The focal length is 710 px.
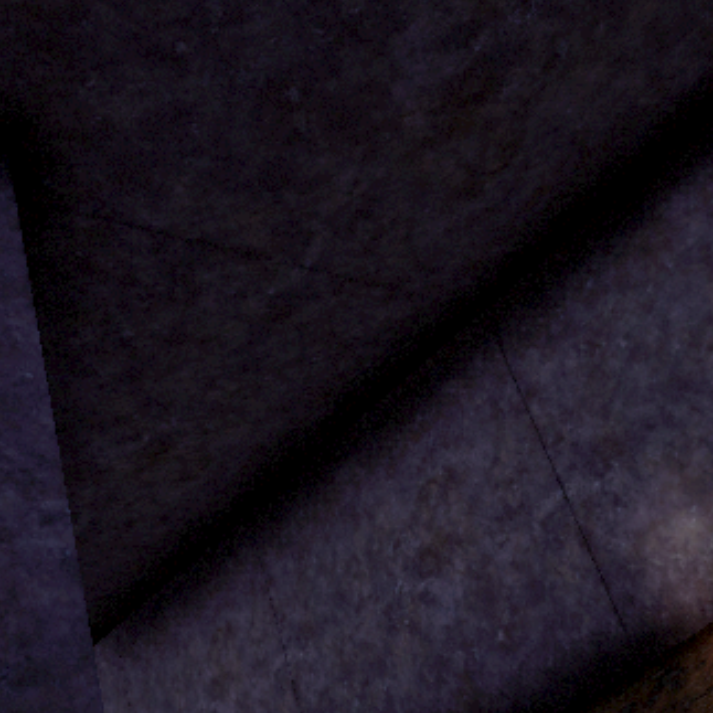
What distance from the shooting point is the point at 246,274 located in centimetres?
461

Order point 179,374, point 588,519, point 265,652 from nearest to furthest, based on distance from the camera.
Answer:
point 588,519 → point 179,374 → point 265,652

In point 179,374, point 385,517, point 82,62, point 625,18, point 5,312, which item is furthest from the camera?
point 385,517

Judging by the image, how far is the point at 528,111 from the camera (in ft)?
13.3

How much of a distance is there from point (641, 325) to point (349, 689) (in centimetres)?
444

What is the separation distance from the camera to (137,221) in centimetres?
401

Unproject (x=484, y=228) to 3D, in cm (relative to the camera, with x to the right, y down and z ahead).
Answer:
(90, -86, 488)

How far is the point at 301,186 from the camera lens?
410cm

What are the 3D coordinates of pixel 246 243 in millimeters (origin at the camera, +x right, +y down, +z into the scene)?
(-615, -634, 4376)

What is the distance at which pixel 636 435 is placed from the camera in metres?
4.64

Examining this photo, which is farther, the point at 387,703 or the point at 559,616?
the point at 387,703

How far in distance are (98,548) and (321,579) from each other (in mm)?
2444

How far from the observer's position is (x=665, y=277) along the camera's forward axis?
4.63 meters

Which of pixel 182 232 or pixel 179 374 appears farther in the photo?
pixel 179 374

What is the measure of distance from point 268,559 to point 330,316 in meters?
3.73

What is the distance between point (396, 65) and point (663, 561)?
11.2ft

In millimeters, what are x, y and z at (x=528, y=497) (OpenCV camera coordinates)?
(1344, 1106, 5278)

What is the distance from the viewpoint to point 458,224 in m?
4.76

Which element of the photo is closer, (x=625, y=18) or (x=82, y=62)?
(x=82, y=62)

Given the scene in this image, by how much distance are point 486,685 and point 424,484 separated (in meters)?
1.76

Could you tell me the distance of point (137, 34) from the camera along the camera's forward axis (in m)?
3.16

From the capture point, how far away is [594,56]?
3.85 metres

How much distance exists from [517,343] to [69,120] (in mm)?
3409
